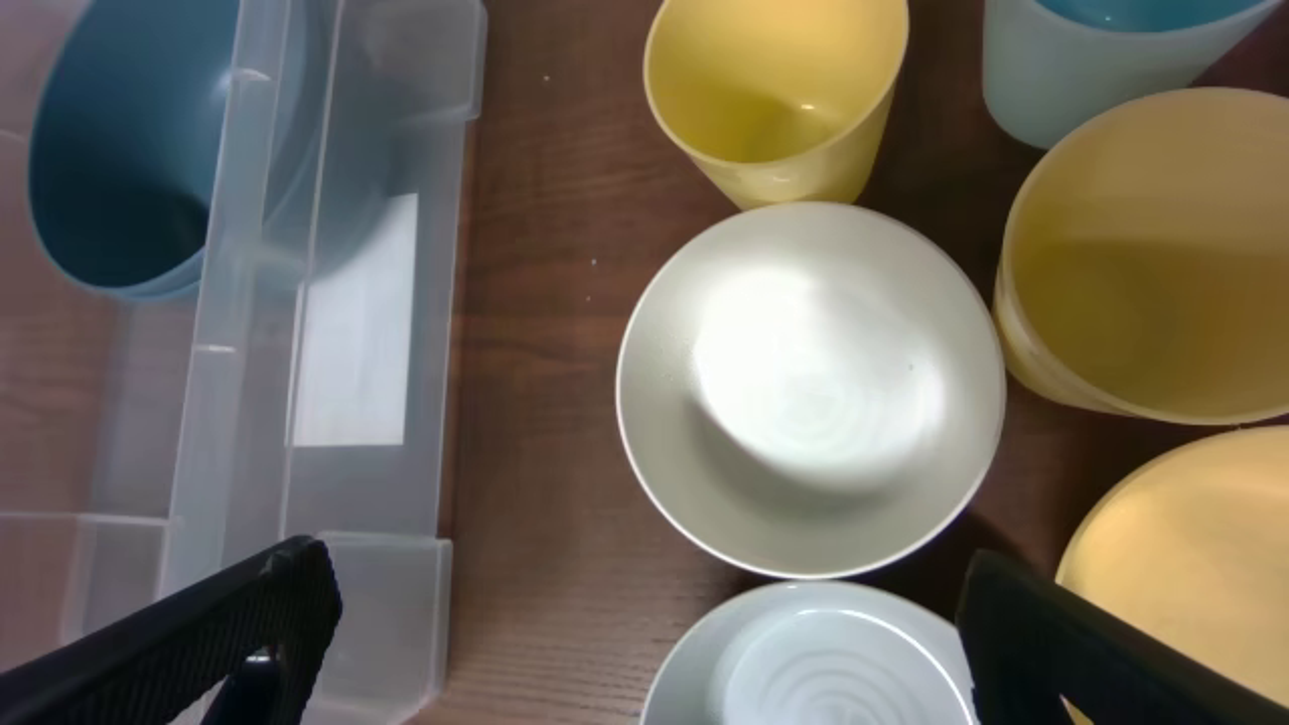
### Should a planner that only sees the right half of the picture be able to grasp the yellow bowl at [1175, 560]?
Yes

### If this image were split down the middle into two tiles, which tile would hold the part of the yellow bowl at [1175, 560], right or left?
Right

